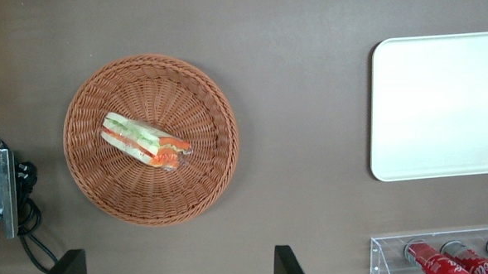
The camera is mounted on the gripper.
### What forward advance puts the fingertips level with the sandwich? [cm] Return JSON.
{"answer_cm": 31.9}

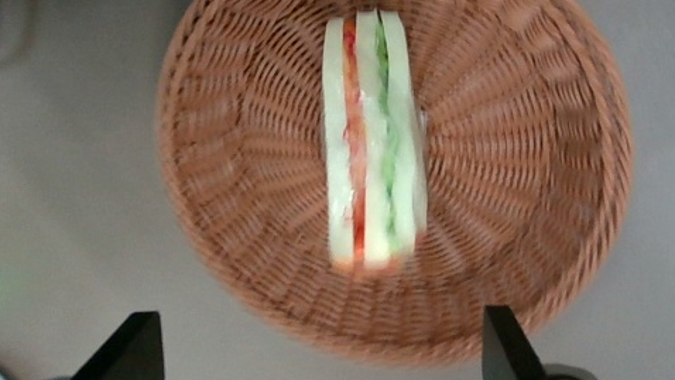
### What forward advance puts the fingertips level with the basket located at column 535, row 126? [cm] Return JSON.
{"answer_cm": 19.5}

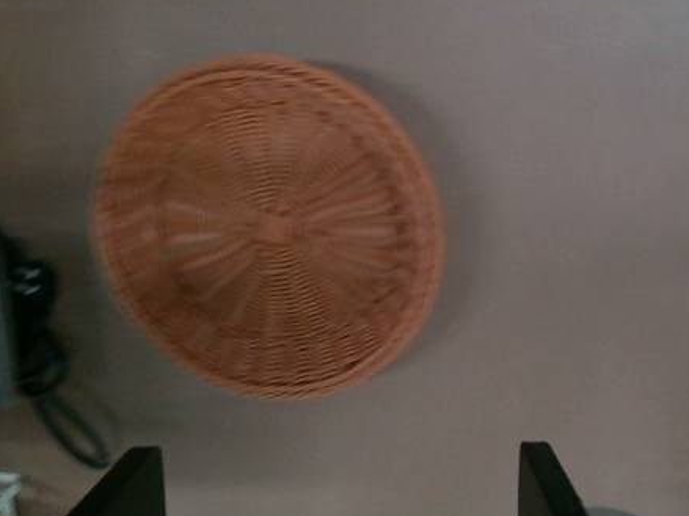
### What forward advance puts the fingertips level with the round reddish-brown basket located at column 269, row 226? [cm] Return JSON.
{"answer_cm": 38.4}

